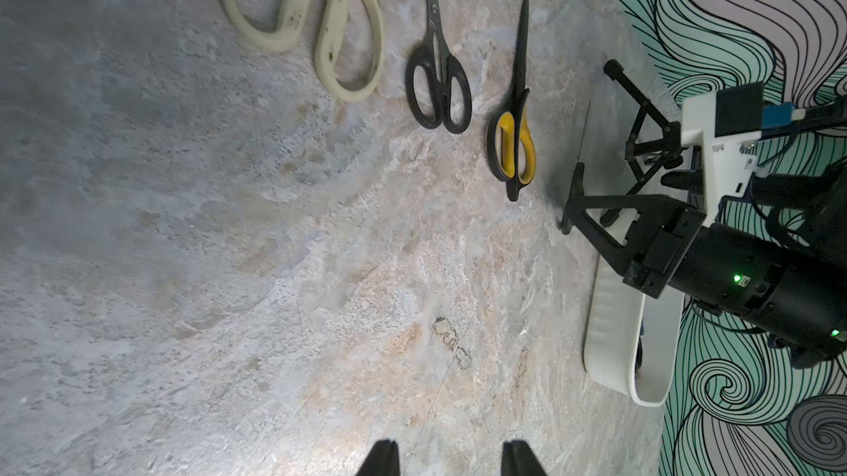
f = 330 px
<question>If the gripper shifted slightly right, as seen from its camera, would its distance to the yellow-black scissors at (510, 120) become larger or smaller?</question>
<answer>smaller</answer>
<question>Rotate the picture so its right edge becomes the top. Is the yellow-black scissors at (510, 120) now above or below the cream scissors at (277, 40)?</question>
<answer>above</answer>
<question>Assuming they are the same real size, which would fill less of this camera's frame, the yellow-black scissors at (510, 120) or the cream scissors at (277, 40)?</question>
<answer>the yellow-black scissors</answer>
